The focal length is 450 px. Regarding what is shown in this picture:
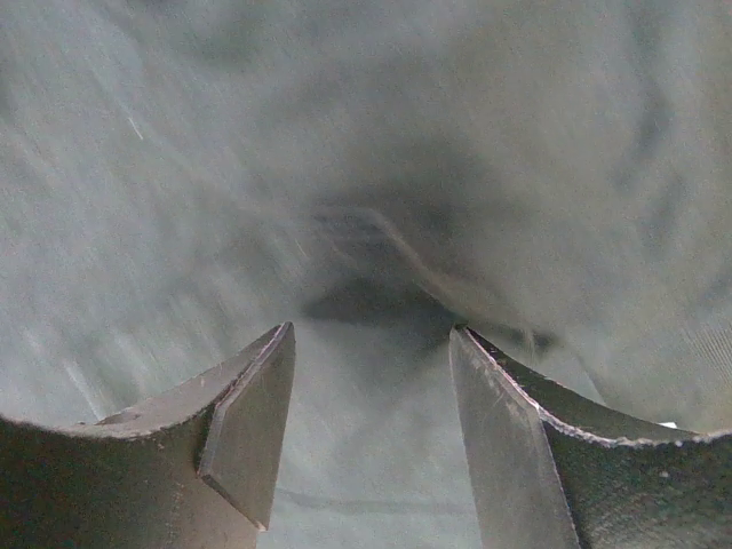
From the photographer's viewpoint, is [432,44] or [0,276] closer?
[432,44]

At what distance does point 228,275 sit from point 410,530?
0.534 ft

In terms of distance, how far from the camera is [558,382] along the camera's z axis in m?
0.17

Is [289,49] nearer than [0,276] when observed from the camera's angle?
Yes

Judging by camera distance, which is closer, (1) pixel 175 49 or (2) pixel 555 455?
(2) pixel 555 455

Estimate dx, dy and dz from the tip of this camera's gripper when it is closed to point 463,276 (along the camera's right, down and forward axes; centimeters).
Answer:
(3.2, -2.0, 0.5)

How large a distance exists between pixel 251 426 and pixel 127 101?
0.10m

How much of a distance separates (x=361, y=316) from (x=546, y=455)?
103 mm

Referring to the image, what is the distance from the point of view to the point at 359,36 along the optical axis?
12.0 centimetres

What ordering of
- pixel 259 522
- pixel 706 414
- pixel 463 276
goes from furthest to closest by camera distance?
pixel 706 414, pixel 463 276, pixel 259 522

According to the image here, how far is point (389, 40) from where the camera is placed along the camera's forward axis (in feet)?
0.39

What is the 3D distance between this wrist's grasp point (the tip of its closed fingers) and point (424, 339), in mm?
28

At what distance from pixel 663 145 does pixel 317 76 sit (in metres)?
0.10

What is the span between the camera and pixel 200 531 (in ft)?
0.24

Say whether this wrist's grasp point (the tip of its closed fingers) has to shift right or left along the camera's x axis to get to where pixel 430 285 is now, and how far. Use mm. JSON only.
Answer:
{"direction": "right", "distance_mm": 21}

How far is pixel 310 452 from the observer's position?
20.3cm

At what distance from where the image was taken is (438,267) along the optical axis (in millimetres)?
153

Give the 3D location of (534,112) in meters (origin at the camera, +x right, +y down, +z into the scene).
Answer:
(0.045, -0.048, 0.127)

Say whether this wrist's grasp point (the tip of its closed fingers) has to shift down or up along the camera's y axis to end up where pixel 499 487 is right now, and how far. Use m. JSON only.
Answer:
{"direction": "down", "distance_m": 0.024}

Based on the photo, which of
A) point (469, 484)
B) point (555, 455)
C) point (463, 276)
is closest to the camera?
point (555, 455)

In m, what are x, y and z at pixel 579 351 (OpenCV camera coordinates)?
(0.076, 0.026, 0.167)

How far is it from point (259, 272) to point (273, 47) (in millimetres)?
72

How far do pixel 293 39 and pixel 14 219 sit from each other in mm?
116

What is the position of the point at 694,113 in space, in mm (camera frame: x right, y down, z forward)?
(90, -47, 125)

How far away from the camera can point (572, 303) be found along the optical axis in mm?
157

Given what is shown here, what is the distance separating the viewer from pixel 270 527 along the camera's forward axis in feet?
0.77

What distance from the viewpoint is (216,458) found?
7.8 cm
